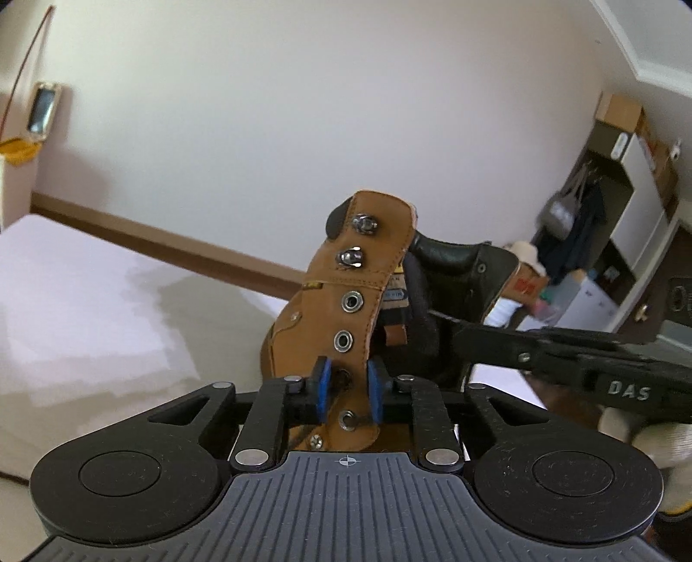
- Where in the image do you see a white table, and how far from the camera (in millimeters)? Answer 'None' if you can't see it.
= column 87, row 303, 213mm
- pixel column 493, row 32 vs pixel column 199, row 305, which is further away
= pixel column 493, row 32
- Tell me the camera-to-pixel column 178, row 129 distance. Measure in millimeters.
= 1166
